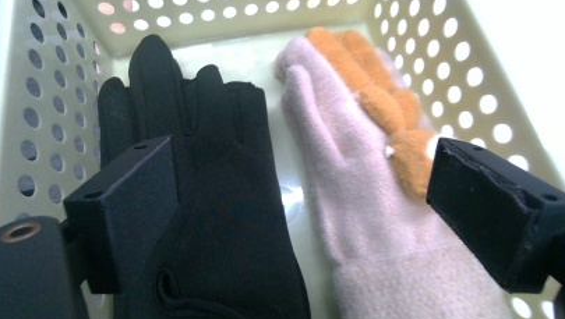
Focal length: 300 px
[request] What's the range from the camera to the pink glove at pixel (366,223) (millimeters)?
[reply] 148mm, roughly.
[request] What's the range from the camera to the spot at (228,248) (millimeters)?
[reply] 159mm, roughly.
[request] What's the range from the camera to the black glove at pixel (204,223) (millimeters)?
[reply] 163mm, roughly.
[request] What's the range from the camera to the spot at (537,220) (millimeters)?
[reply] 64mm, roughly.
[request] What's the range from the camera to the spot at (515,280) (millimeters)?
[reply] 69mm, roughly.
